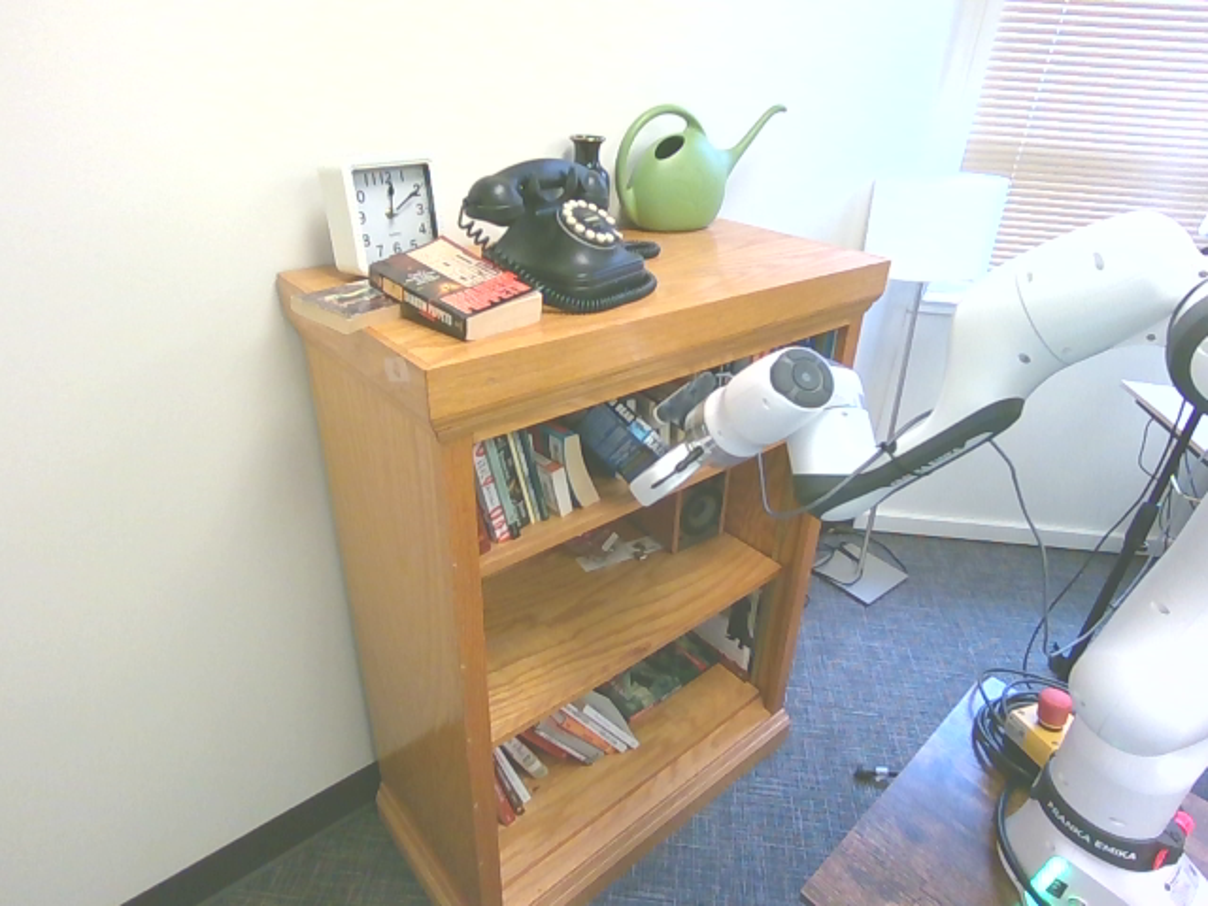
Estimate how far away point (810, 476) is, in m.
0.822
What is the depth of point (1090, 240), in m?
0.618
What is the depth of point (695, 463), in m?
0.897
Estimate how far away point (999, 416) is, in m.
0.694
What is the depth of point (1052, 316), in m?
0.634
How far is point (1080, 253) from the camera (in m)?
0.619
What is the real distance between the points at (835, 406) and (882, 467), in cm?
9.2
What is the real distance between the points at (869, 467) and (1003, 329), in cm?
18.9
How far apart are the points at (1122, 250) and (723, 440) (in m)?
0.403
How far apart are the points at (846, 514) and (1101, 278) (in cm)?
33.2
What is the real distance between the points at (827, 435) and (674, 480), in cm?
18.0
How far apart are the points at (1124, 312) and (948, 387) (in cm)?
15.1
